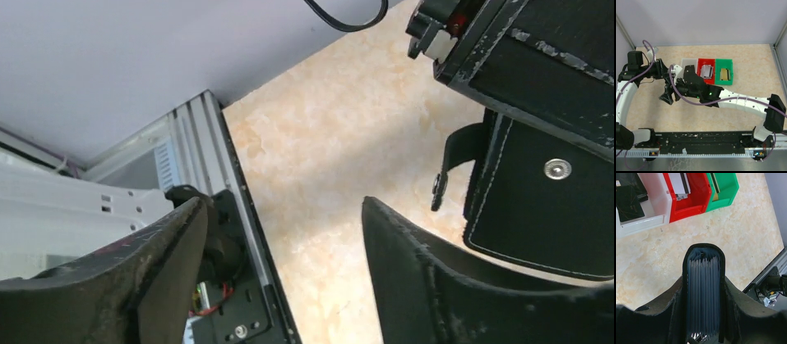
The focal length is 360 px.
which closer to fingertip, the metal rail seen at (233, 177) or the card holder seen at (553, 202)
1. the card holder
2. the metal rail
1
